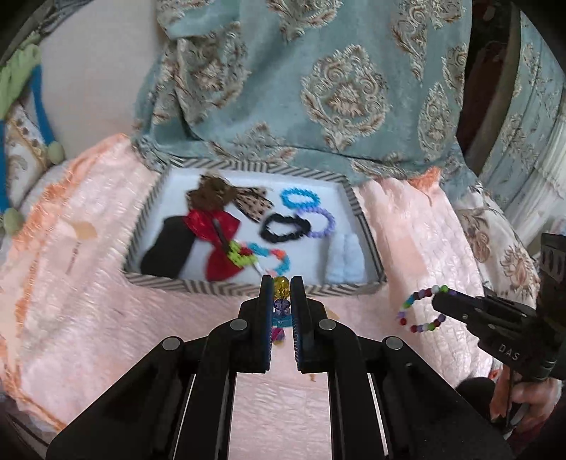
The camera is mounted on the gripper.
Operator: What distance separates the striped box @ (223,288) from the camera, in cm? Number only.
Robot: 22.4
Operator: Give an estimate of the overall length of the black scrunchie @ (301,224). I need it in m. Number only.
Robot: 0.068
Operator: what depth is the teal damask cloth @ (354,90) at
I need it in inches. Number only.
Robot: 15.2
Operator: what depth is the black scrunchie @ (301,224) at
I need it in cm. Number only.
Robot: 32.5
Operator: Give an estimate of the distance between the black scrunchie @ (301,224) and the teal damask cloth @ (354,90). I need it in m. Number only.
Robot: 0.334
